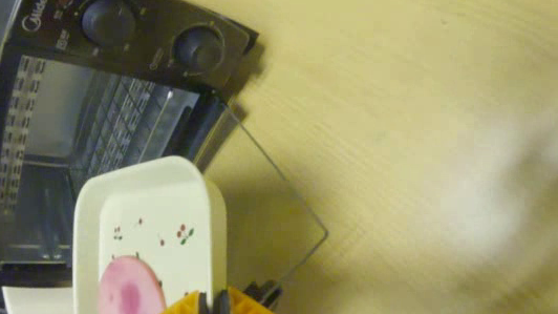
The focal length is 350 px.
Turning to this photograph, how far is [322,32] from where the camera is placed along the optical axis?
24.2 cm

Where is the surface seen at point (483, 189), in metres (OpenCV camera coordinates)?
(0.116, 0.019, 0.161)

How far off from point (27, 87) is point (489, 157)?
286 mm

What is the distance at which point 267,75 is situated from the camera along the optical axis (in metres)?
0.276

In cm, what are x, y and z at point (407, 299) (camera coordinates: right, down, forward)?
(8.3, 9.5, 17.8)

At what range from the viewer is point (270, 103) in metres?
0.270

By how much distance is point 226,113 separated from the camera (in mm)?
304

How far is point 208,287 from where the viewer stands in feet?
0.431

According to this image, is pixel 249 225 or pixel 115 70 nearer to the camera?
pixel 115 70

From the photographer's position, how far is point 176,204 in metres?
0.176

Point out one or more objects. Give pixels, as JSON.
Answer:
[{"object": "open oven", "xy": [80, 133]}, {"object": "dropped glass door", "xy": [267, 218]}]

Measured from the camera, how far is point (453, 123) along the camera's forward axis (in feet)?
0.580

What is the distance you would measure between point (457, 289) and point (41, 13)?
11.86 inches

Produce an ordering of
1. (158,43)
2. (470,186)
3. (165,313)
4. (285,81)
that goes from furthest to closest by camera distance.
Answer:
(285,81) → (158,43) → (470,186) → (165,313)

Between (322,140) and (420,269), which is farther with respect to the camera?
(322,140)

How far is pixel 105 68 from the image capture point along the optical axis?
198 mm

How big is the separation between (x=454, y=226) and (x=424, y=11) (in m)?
0.150

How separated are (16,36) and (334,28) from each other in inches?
8.58
